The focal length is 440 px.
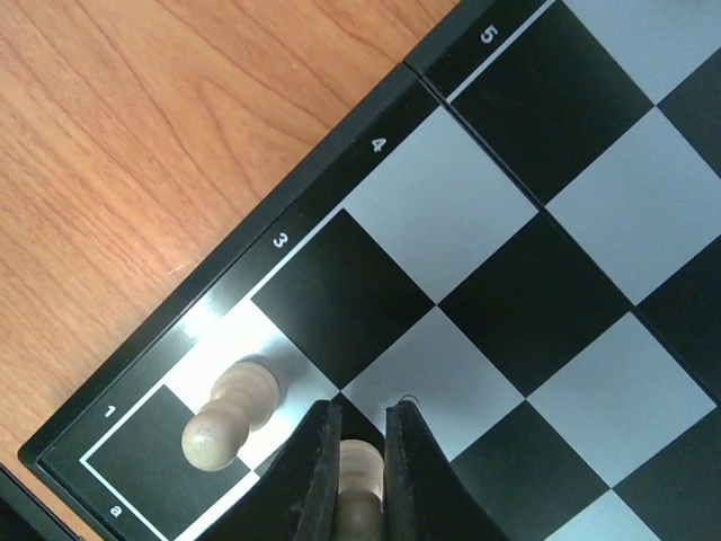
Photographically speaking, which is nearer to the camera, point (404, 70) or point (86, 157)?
point (404, 70)

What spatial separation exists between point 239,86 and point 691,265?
0.12 meters

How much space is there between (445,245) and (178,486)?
92 millimetres

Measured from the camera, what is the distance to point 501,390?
0.346ft

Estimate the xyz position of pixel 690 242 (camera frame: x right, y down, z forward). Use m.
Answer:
(0.074, -0.006, 0.099)

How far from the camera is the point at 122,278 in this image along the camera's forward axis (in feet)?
0.41

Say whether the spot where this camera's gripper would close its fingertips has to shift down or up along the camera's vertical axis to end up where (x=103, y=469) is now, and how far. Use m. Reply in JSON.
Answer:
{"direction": "down", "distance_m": 0.019}

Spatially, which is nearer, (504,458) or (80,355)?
(504,458)

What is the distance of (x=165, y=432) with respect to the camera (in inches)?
4.42

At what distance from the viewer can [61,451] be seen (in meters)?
0.12

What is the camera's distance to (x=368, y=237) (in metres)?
0.10

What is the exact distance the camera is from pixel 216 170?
0.12 m

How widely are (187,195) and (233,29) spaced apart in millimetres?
45

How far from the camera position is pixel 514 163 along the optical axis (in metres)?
0.10

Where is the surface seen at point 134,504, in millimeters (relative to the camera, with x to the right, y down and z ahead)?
(-60, 62, 115)

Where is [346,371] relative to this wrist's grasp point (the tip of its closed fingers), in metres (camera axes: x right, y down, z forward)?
(-0.005, -0.009, 0.012)

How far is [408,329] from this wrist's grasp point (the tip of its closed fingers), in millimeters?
24

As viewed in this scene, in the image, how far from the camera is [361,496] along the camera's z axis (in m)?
0.09

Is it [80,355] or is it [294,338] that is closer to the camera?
[294,338]

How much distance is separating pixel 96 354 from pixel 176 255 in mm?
39

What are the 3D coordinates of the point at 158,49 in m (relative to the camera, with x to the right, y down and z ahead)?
(-0.054, -0.058, 0.115)

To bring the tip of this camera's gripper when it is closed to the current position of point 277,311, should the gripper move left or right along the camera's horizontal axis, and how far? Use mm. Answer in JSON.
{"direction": "left", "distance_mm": 21}

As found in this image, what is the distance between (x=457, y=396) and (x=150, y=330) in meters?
0.08

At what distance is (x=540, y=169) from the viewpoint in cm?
9.9

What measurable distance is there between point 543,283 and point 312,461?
0.220 ft
